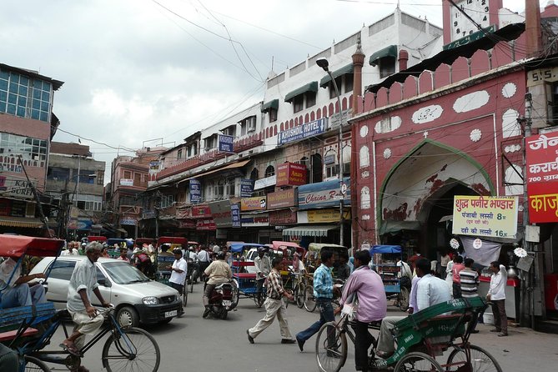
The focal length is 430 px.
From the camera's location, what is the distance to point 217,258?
1130cm

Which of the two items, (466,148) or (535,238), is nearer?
(535,238)

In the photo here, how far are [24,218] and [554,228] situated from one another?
3196cm

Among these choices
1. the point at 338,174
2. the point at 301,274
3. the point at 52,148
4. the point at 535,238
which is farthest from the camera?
the point at 52,148

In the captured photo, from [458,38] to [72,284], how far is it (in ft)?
52.5

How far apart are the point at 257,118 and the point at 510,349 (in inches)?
892

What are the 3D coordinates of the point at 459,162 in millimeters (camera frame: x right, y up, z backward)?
(6168, 814, -14773)

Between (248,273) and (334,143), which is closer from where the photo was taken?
(248,273)

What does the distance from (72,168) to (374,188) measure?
37879mm

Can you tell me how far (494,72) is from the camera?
12.7 meters

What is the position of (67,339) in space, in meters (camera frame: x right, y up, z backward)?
(-2.58, -1.87, -5.25)

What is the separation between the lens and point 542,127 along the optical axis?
36.5 ft

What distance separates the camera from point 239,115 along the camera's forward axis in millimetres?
30719

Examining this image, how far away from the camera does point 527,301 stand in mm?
10352

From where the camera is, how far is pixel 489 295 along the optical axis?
9.80m

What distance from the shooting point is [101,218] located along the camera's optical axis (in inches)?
1869

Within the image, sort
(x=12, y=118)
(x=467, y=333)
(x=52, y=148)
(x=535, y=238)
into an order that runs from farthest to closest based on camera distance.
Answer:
(x=52, y=148), (x=12, y=118), (x=535, y=238), (x=467, y=333)

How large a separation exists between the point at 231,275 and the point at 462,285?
551 centimetres

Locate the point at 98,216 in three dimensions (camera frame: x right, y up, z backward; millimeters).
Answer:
(-19517, -3283, -46531)

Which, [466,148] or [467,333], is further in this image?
[466,148]

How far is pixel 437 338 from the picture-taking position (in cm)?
466

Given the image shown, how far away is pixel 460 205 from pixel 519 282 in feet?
7.63

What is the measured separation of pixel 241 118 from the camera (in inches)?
1198
